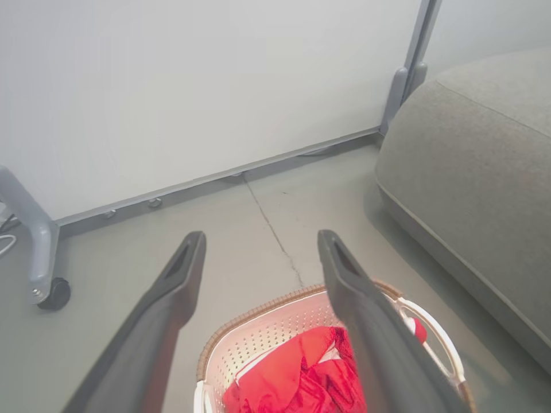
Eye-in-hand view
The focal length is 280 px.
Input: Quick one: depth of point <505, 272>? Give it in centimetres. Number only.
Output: 39.9
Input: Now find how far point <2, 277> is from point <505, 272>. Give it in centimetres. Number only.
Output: 95.6
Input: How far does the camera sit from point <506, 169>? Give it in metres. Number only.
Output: 0.366
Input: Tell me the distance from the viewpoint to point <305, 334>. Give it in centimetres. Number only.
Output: 43.7
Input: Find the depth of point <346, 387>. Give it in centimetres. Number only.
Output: 36.7
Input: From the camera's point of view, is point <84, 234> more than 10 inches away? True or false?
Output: true
